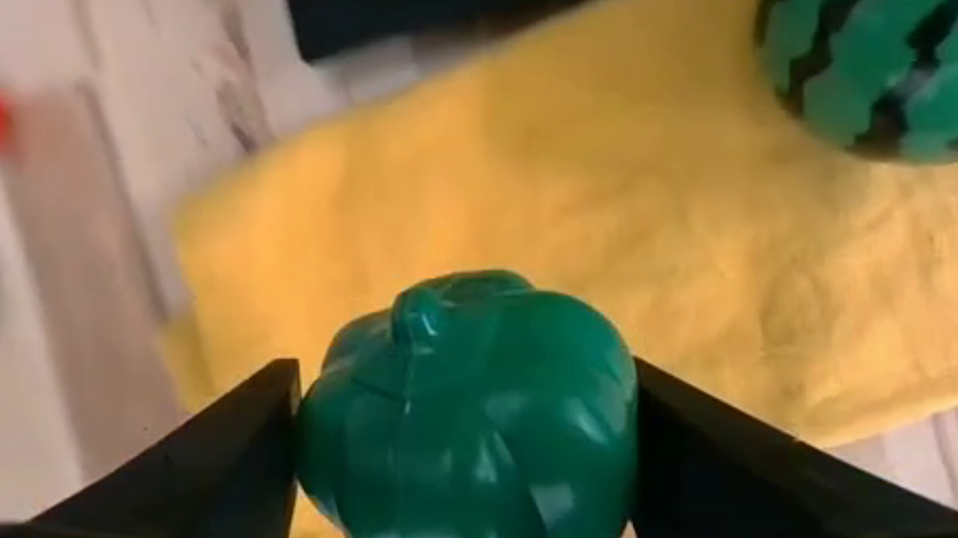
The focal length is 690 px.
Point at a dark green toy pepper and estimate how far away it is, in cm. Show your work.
Location: (471, 450)
Opposite edges: (314, 382), (630, 508)
Apparent span = √((630 - 314)² + (508 - 382)²) = 340 px
Physical span ≈ 4.3 cm
Distance from the camera = focal length · physical span / apparent span = 690 · 4.3 / 340 = 8.7 cm
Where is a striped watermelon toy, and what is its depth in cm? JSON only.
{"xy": [921, 17], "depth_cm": 10.8}
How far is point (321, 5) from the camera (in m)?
0.17
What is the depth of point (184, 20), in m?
0.19
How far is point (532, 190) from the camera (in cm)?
16.5
